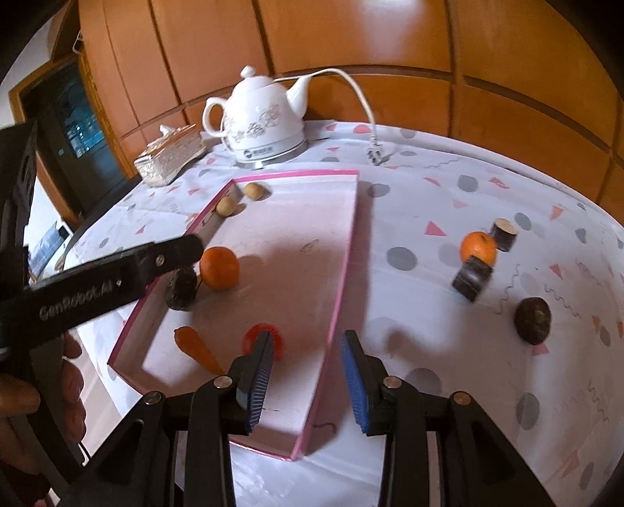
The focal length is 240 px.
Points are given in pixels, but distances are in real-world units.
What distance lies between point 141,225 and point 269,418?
1.395 feet

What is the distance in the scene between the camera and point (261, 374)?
8.8 cm

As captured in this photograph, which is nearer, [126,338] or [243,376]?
[243,376]

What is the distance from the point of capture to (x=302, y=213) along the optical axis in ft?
0.919

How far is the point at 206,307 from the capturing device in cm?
21.4

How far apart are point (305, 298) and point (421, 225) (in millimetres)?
155

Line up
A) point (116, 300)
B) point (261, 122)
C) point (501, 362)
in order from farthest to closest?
point (261, 122)
point (501, 362)
point (116, 300)

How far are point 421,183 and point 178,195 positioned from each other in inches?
17.09

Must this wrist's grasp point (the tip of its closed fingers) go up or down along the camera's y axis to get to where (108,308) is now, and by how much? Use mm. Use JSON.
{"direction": "up", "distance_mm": 23}

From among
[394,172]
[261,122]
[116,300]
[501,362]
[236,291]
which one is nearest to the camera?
[116,300]

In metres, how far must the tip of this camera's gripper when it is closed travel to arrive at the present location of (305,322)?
0.058

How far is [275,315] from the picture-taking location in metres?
0.196

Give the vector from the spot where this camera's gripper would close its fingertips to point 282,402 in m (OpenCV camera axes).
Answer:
(-0.018, 0.054, 0.019)

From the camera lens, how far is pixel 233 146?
1.316 ft

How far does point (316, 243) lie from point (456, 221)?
0.565ft

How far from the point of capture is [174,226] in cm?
33.6

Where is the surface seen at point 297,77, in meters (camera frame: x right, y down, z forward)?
(-0.020, -0.414, 0.387)

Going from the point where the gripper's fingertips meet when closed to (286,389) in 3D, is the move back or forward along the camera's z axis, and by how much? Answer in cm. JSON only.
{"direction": "forward", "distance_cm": 2.5}

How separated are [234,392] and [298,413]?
87 millimetres

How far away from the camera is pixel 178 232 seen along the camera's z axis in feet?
1.054

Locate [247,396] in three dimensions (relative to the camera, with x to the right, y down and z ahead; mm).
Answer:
(-20, 42, 71)

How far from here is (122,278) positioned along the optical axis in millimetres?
72

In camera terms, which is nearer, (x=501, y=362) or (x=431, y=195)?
(x=501, y=362)

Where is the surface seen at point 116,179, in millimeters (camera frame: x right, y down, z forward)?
(-3075, -1487, 2754)

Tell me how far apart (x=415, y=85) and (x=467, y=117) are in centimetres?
11.1

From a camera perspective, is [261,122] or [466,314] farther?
[261,122]

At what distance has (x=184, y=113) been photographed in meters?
0.591
